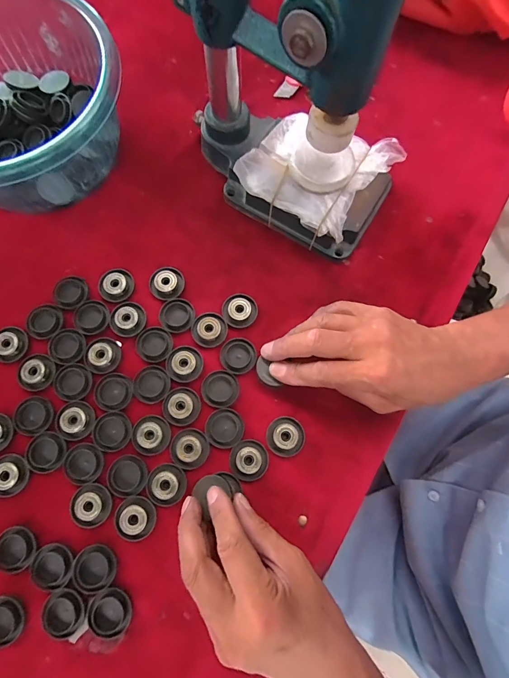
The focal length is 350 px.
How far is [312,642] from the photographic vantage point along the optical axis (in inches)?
8.43

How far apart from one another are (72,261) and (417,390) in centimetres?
33.7

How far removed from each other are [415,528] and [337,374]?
243 millimetres

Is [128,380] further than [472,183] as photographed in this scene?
No

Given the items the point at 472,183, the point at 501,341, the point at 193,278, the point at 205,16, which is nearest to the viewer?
the point at 205,16

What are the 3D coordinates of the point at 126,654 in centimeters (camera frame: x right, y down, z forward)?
(-9.7, 24.0, 26.5)

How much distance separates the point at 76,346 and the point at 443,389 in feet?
1.05

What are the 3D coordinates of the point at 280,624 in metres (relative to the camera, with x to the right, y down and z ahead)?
(0.015, 0.167, 0.205)

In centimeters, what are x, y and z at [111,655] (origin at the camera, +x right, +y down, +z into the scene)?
(-10.9, 24.0, 26.5)

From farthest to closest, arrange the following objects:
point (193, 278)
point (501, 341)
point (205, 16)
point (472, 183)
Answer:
point (472, 183) > point (193, 278) > point (501, 341) > point (205, 16)

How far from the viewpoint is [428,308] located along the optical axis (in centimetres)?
34.0

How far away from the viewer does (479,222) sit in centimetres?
36.4

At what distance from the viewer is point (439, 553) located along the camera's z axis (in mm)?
365

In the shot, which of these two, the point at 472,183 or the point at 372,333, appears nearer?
the point at 372,333

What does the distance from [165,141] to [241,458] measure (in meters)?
0.35

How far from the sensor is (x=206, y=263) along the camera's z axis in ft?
1.14

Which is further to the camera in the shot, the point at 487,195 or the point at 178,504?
the point at 487,195

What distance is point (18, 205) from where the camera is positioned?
33.3 centimetres

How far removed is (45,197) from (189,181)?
14.0 centimetres

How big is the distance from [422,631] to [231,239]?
0.46 m

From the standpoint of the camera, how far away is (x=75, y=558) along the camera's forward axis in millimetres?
278

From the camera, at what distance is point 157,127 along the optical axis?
0.40 metres

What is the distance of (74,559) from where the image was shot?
0.28 metres
